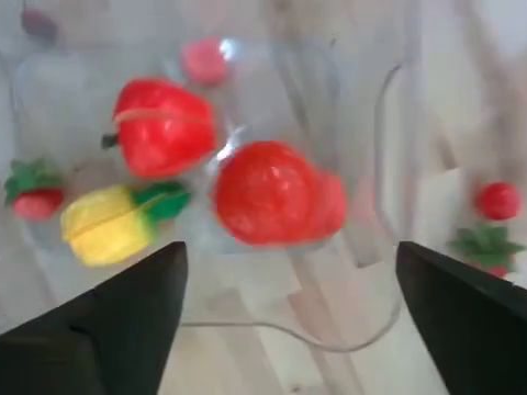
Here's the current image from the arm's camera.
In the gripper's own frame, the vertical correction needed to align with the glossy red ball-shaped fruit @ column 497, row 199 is 2.7 cm down.
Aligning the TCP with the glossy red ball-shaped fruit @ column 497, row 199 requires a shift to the right.
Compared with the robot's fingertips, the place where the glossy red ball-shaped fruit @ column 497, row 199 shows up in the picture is higher.
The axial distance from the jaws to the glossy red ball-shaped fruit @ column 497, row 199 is 12.0 cm.
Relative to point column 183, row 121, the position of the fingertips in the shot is lower.
